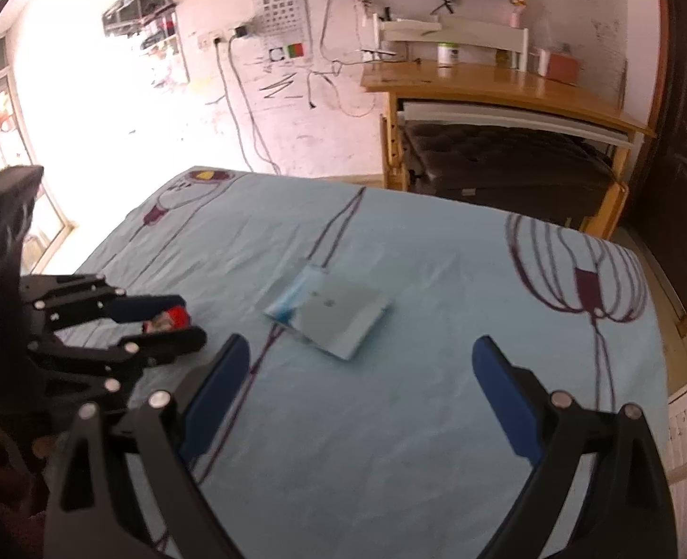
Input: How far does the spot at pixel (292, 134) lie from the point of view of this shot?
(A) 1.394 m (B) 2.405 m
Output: A
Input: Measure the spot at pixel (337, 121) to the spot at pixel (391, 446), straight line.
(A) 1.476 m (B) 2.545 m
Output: A
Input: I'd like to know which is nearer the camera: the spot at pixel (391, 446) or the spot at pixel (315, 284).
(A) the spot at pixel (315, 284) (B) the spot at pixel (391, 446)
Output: B
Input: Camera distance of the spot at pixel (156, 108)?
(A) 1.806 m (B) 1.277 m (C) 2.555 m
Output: B
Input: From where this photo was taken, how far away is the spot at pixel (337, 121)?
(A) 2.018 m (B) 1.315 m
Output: B
